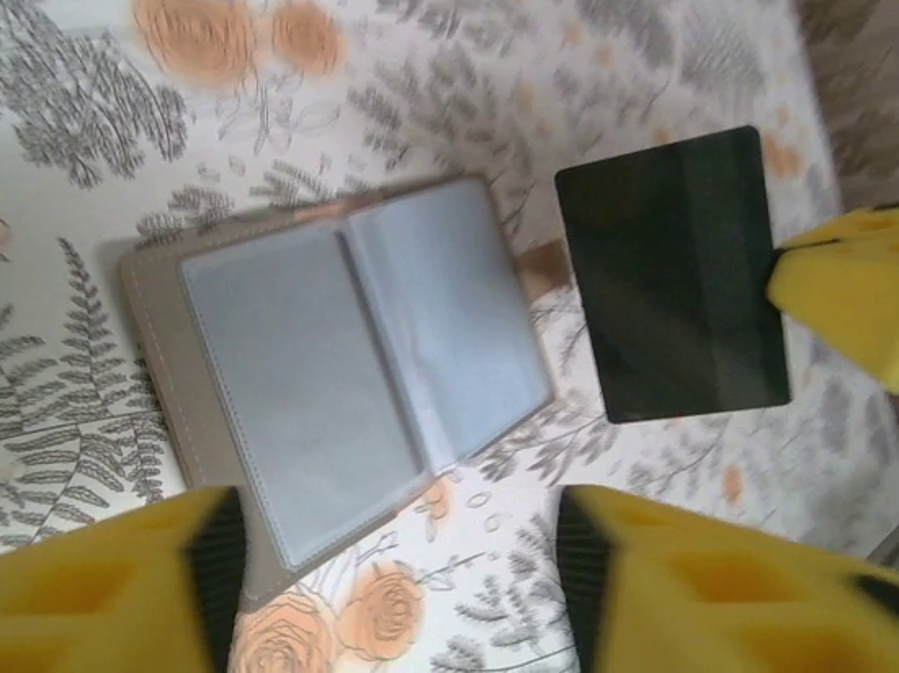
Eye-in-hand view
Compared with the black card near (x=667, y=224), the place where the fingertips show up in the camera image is lower.
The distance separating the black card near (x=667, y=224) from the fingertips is 0.123 m.
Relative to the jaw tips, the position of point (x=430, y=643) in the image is lower.
